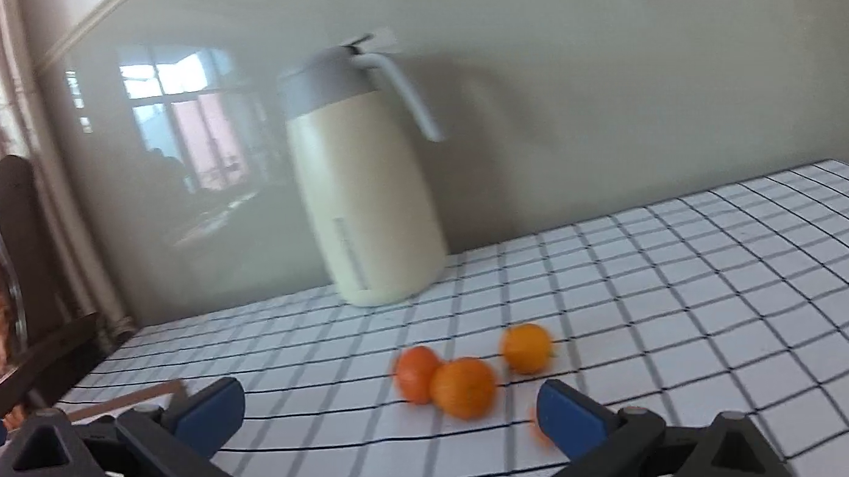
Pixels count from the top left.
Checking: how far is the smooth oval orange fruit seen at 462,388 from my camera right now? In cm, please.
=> It's roughly 26.2 cm from the lens.
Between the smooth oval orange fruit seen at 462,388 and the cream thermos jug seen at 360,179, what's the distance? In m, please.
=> I get 0.255 m.
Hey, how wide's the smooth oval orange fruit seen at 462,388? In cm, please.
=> Something like 4.0 cm.
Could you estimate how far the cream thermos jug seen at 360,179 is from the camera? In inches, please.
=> That's 17.5 in.
